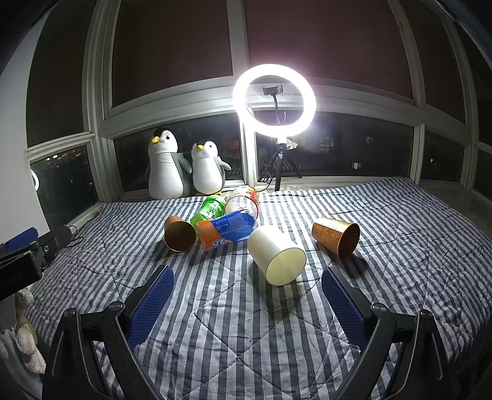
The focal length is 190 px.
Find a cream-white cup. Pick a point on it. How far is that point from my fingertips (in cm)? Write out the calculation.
Where the fingertips would meet: at (248, 264), depth ≈ 12.9 cm
Cream-white cup: at (280, 260), depth ≈ 27.6 cm
Ahead = object depth − fingertip depth = 27.6 − 12.9 = 14.7 cm
Right of the fingertips ≈ 5.0 cm
Down from the fingertips ≈ 3.5 cm
Straight-line distance = √(ahead² + right² + down²) = √(14.7² + 5.0² + 3.5²) = 15.9 cm
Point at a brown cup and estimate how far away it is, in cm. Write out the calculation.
Position in the image: (180, 234)
Opposite edges: (180, 217), (180, 252)
Apparent size = 252 − 217 = 35 px
True size ≈ 7.8 cm
Depth = focal length × true size ÷ apparent size = 190 × 7.8 ÷ 35 = 42.3 cm
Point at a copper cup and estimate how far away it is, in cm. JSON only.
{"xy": [339, 236], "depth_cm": 31.2}
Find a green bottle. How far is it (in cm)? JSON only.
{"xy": [212, 207], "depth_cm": 47.1}
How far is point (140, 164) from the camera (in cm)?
80.2
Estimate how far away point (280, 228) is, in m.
0.46
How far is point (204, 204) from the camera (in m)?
0.48
